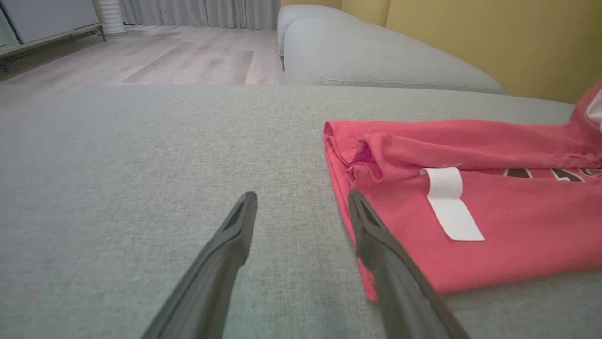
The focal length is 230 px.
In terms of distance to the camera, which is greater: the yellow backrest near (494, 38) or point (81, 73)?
Point (81, 73) lies farther out.
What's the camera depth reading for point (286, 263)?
About 13 cm from the camera.
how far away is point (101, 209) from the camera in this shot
Maybe 15 cm.
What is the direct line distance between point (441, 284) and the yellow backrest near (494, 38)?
That's roughly 92 cm.
